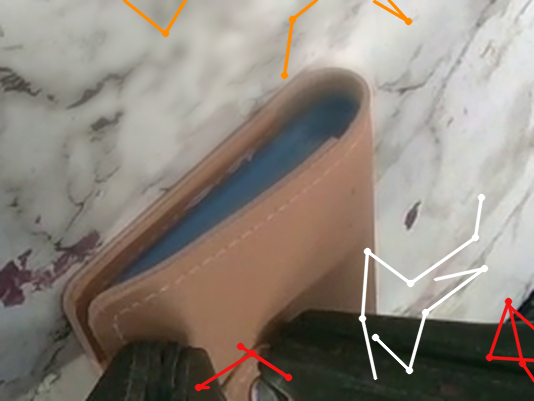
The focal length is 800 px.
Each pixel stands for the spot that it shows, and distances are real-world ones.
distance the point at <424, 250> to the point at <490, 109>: 5 centimeters
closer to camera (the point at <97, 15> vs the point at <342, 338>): The point at <97, 15>
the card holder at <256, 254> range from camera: 15 centimeters
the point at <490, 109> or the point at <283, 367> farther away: The point at <490, 109>
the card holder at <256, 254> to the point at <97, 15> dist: 5 centimeters
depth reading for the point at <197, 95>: 15 centimeters
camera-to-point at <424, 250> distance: 27 centimeters
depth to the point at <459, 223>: 29 centimeters
